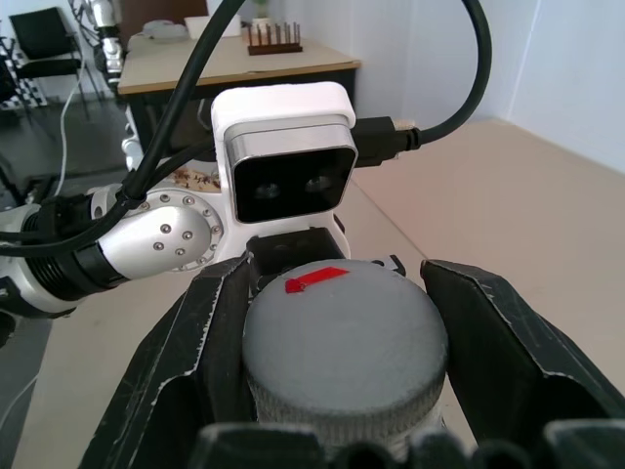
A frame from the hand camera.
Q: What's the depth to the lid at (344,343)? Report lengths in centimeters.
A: ~7.9 centimeters
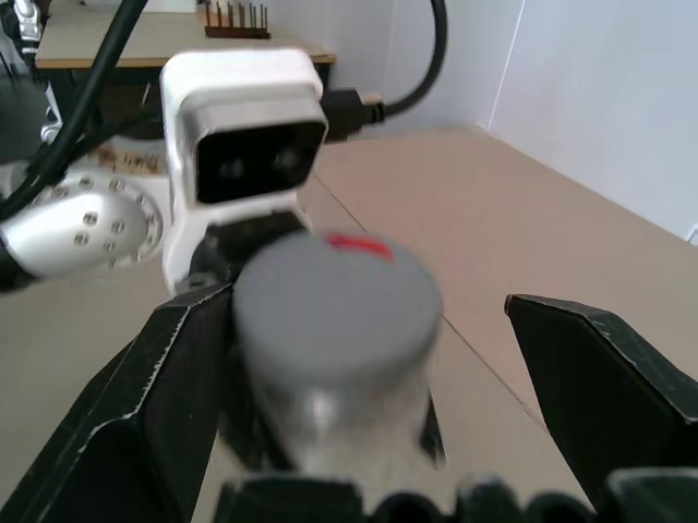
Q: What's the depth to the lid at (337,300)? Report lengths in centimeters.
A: ~9.1 centimeters
